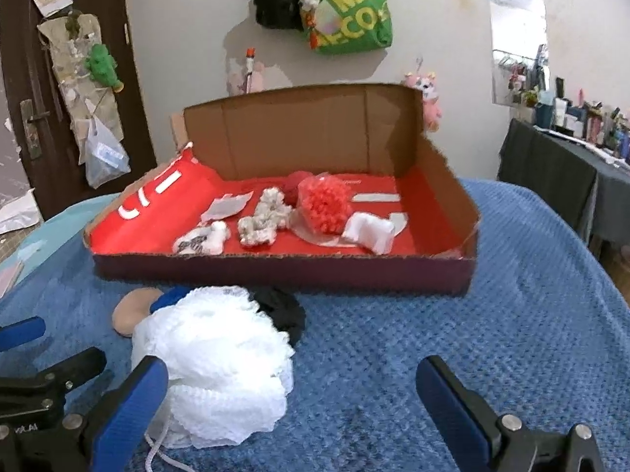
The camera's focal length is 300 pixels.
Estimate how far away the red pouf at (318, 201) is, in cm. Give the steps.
True size ≈ 5.4 cm
Edges: (297, 191), (349, 217)
Apparent size = sqrt((349 - 297)^2 + (217 - 191)^2) = 58 px
Distance from the camera = focal length * true size / apparent size = 300 * 5.4 / 58 = 27.9 cm
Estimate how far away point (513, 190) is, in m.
0.363
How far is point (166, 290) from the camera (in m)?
0.258
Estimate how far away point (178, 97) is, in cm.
128.8
